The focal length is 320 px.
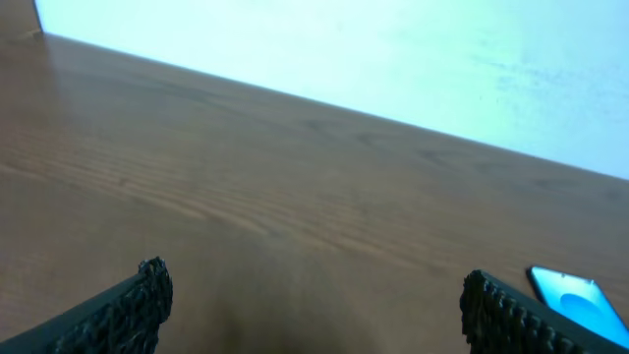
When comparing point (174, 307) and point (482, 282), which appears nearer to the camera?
point (482, 282)

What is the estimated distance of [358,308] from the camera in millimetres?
267

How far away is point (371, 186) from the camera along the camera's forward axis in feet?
1.36

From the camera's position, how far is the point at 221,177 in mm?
366

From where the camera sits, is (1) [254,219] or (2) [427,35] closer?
(1) [254,219]

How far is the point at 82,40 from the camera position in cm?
58.7

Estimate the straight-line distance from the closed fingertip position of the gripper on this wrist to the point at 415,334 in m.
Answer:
0.20

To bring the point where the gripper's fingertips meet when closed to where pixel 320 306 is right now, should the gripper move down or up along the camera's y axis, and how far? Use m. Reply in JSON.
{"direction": "down", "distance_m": 0.072}

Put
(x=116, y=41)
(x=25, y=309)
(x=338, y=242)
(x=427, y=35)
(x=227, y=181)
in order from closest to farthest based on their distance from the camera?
(x=25, y=309) → (x=338, y=242) → (x=227, y=181) → (x=427, y=35) → (x=116, y=41)

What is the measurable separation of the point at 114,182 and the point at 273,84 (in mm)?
344

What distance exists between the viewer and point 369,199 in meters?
0.39

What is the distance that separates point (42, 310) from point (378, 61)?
528 millimetres

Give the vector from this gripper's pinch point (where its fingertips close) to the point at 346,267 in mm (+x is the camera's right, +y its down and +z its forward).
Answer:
(29, 50, 203)

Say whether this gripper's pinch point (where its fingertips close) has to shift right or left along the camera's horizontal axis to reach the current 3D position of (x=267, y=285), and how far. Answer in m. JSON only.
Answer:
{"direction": "left", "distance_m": 0.040}

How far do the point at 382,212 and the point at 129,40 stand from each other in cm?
54.8

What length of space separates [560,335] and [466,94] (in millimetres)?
571

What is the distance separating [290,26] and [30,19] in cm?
47.4

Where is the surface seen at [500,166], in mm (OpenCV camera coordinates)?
(314, -19, 542)

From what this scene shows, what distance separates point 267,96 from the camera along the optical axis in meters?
0.57

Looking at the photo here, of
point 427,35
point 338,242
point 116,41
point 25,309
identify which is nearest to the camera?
point 25,309

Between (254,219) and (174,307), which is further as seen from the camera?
(254,219)

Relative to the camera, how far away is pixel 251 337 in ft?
0.75

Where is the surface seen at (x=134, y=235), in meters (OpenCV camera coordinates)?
(-0.159, 0.050, 0.277)

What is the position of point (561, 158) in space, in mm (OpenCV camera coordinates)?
(470, -36, 607)

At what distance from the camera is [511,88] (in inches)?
21.50

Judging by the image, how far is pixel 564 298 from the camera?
31.0cm

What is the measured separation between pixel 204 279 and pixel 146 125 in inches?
10.15
